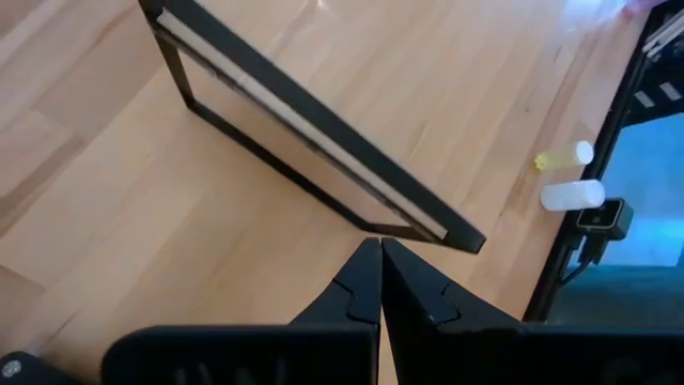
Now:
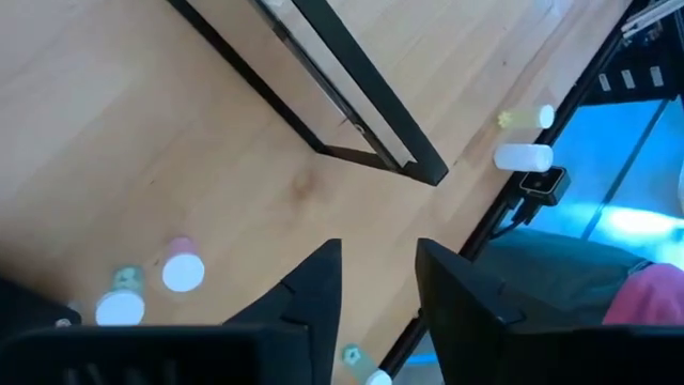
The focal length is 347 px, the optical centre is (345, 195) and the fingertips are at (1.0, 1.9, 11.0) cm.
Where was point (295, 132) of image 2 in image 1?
[340, 215]
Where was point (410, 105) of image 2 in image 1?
[439, 181]
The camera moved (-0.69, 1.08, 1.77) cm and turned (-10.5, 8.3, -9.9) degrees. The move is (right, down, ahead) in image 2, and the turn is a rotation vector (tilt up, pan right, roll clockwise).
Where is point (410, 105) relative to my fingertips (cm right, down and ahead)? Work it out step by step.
Same point in image 1: (439, 181)
Lens distortion: small
Corrected for the turn = (439, 181) rotated by (10.5, -8.3, 9.9) degrees = (395, 130)
Disparity in y = 130 − 105 = 25 px
Pixels from centre = 130 − 195 = -65 px
Depth = (focal length × move down − pixels from centre × move ahead) ÷ disparity = (347 × 1.08 − (-65) × 1.77) ÷ 25 = (374.76 − (-115.05)) ÷ 25 = 489.81 ÷ 25 = 19.6 cm
Right of the camera = (x − centre x) × depth ÷ focal length = (410 − 345) × 19.6 ÷ 347 = 3.7 cm
Down from the camera = (y − centre y) × depth ÷ focal length = (105 − 195) × 19.6 ÷ 347 = -5.1 cm
Offset = (right, down, depth) − fingertips = (3.7, -5.1, 19.6) − (1.0, 1.9, 11.0) = (2.7, -7.0, 8.6) cm
Between the fingers? no
